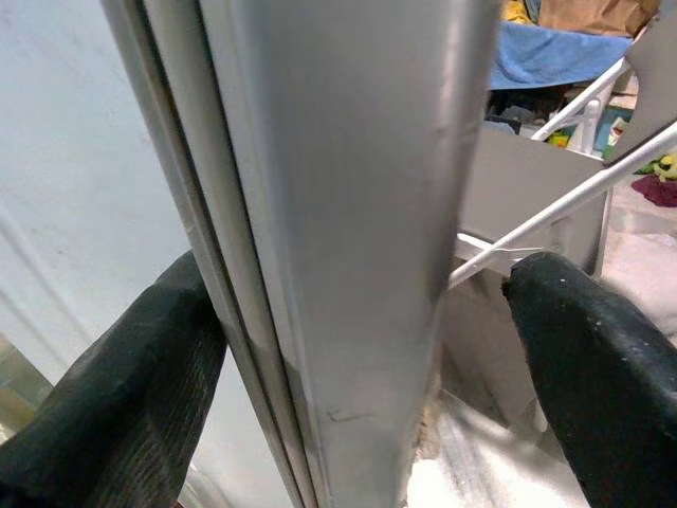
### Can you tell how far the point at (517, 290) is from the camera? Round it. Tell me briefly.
Its depth is about 10 cm.

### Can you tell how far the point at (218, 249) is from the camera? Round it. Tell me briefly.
Its depth is about 7 cm.

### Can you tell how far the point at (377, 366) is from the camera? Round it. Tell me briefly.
Its depth is about 9 cm.

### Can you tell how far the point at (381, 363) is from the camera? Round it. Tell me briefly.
Its depth is about 9 cm.

